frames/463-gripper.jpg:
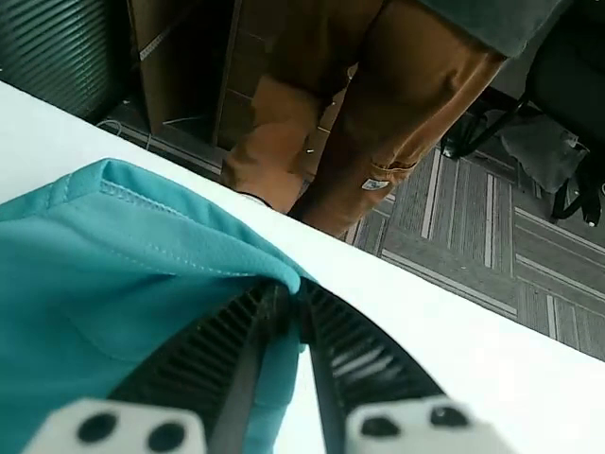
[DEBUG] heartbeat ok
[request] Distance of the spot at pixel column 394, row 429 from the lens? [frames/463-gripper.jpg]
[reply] 7.4 cm.
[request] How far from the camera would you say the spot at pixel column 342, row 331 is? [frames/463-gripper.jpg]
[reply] 10.6 cm.
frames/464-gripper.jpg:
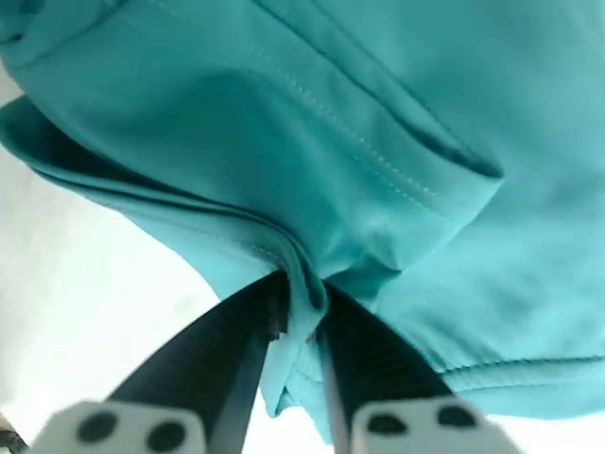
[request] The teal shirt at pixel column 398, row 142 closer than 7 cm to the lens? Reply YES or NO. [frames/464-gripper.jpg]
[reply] NO.
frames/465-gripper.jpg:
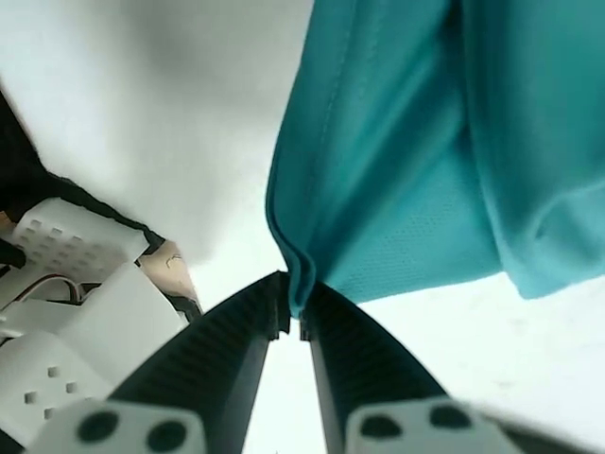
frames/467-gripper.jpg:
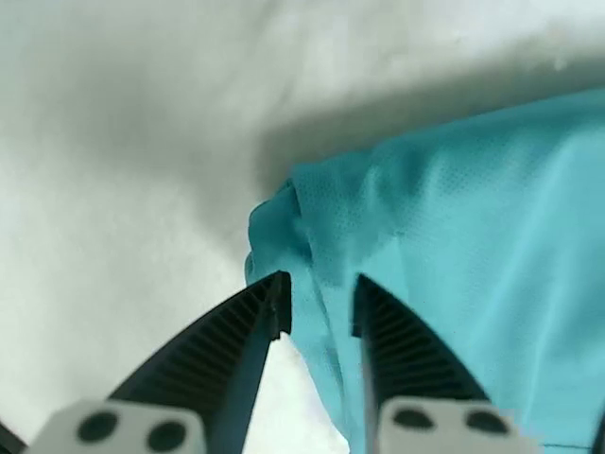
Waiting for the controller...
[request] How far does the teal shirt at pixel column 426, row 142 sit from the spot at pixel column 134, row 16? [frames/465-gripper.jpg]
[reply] 11.2 cm.
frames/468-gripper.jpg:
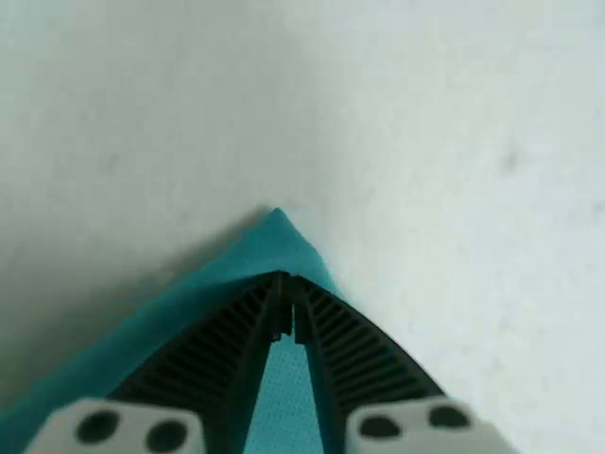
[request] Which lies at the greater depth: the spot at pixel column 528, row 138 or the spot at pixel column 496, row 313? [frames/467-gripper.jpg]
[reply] The spot at pixel column 496, row 313.
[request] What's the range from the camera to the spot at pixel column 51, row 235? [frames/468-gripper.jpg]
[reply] 12.5 cm.
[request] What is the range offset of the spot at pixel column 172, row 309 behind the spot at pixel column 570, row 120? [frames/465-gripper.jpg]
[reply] 8.9 cm.
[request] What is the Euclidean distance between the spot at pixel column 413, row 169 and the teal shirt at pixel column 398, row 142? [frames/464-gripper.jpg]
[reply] 0.9 cm.
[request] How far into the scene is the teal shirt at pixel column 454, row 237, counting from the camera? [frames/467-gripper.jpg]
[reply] 13.7 cm.
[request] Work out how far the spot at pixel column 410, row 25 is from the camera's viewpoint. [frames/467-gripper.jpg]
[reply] 13.2 cm.
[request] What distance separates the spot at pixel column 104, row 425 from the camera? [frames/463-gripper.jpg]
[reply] 7.2 cm.
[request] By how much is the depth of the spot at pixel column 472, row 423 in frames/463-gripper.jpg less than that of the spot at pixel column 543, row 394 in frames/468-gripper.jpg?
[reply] 7.4 cm.
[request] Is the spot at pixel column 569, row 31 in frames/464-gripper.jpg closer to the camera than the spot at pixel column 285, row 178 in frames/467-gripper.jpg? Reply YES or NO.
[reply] YES.
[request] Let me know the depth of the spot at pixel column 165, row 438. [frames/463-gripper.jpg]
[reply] 7.0 cm.
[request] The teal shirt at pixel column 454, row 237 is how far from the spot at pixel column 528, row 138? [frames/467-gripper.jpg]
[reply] 3.6 cm.
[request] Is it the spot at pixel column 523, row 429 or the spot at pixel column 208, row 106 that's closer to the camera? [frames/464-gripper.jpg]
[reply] The spot at pixel column 208, row 106.
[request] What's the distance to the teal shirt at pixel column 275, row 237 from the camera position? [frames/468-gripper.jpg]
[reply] 13.0 cm.
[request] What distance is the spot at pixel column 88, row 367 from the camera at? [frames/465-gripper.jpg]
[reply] 16.8 cm.
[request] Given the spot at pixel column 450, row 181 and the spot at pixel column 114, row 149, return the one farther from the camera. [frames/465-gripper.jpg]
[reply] The spot at pixel column 114, row 149.
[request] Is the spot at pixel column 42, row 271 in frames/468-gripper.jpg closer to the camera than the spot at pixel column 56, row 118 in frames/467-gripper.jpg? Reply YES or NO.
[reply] YES.
